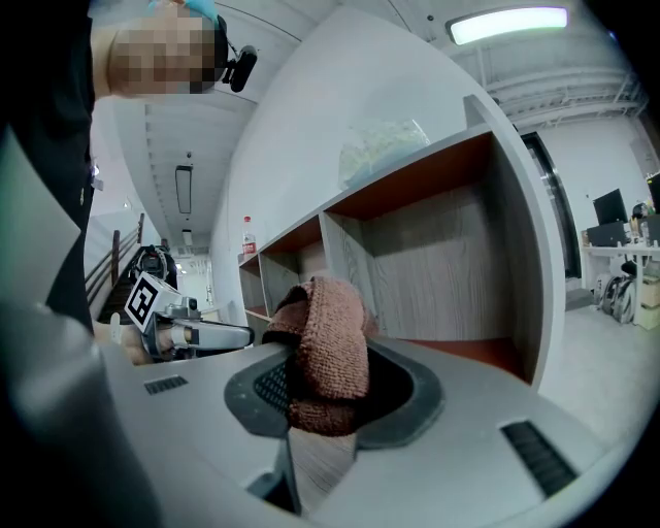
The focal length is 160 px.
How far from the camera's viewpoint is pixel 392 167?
0.541ft

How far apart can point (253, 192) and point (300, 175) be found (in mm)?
561

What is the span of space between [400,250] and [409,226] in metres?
0.050

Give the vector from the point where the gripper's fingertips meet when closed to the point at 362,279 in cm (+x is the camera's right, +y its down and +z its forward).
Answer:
(6.3, -1.5, 18.6)

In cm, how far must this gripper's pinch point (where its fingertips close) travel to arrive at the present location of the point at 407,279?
24.1

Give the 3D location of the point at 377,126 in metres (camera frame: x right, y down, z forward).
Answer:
(0.060, -0.179, 0.167)

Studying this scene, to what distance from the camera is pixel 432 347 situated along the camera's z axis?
0.237 m

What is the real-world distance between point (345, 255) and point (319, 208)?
9.3 cm

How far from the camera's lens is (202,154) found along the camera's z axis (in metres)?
1.373

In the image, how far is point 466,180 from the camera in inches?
7.41

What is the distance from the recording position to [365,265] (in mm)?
310

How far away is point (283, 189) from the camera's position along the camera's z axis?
623mm

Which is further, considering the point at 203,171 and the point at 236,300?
the point at 203,171

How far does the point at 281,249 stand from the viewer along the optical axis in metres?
0.476

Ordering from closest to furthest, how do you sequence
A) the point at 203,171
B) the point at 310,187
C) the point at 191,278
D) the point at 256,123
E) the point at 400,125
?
the point at 400,125 < the point at 310,187 < the point at 256,123 < the point at 203,171 < the point at 191,278

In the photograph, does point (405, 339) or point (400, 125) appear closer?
point (400, 125)

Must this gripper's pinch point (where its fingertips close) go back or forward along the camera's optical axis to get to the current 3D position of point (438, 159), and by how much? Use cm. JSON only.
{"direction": "forward", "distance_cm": 3.4}

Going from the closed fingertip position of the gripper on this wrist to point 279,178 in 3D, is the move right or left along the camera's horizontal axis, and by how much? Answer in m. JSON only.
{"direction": "left", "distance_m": 0.234}

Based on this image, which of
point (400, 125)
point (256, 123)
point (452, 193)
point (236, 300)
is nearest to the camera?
point (400, 125)

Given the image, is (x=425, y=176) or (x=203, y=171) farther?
(x=203, y=171)

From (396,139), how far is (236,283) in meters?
1.541

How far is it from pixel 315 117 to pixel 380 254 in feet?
1.846

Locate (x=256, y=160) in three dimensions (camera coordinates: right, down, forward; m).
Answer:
(-0.519, -0.675, 0.889)

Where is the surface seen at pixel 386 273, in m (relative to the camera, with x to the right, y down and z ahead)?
(0.113, 0.029, 0.322)

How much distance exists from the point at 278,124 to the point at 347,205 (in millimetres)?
835

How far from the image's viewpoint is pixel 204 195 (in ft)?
6.943

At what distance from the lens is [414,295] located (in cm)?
28.2
